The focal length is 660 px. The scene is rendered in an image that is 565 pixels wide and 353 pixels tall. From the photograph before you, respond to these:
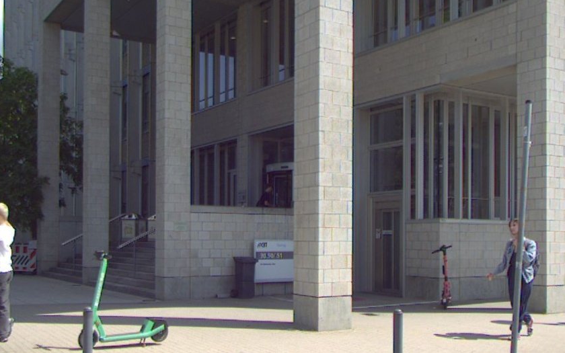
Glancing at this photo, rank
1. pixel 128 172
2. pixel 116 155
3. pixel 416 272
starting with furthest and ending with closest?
pixel 116 155, pixel 128 172, pixel 416 272

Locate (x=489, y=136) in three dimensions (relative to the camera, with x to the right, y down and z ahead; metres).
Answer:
(5.08, -0.93, 17.03)

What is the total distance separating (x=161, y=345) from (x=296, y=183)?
3.34 m

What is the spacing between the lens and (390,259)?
56.8ft

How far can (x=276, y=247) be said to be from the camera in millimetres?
16012

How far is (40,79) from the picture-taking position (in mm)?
23802

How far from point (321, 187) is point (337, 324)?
2.03 meters

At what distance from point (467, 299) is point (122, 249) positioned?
1121 cm

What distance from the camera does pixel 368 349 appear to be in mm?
8389

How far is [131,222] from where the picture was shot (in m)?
25.0

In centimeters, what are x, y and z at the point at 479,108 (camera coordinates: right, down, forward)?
(568, -186, 2002)

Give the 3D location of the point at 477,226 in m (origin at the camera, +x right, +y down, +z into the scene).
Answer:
(4.55, 1.15, 16.00)

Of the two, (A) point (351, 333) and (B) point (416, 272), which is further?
(B) point (416, 272)

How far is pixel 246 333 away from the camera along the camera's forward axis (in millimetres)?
9155

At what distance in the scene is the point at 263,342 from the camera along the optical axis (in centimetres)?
876

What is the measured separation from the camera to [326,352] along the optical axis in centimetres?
810

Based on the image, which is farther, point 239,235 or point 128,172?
point 128,172

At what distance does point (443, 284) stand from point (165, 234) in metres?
6.09

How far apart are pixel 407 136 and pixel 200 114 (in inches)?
404

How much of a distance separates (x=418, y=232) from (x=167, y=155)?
19.7ft

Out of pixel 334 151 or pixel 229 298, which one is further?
pixel 229 298

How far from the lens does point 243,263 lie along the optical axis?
1508 centimetres

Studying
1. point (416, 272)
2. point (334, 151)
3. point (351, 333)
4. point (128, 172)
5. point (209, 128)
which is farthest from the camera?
point (128, 172)
